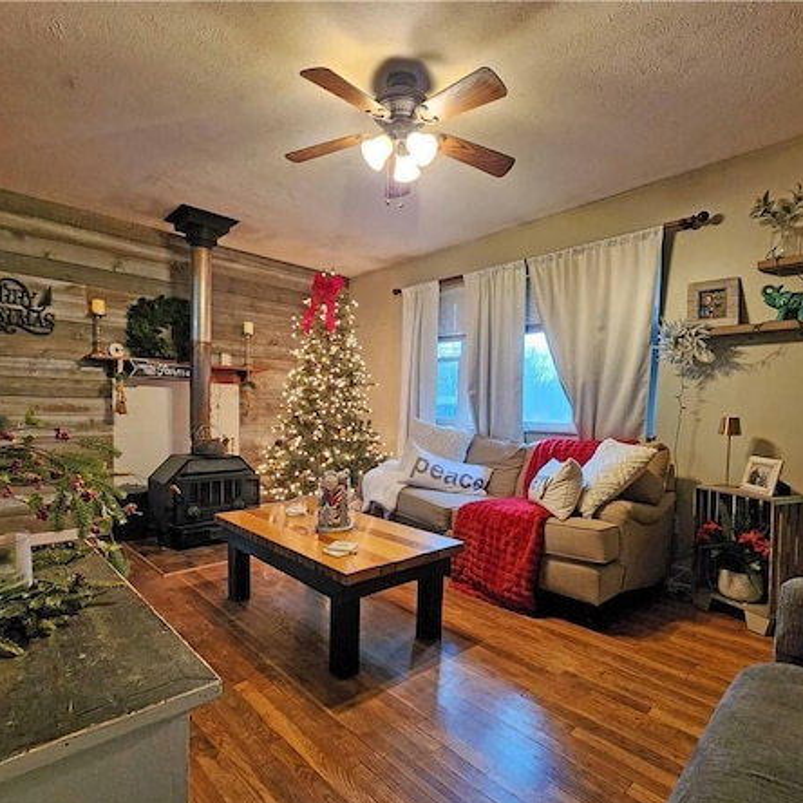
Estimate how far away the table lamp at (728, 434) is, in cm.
277.8
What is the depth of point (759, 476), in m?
2.72
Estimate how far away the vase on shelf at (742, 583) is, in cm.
263.5
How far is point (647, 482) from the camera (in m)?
2.86
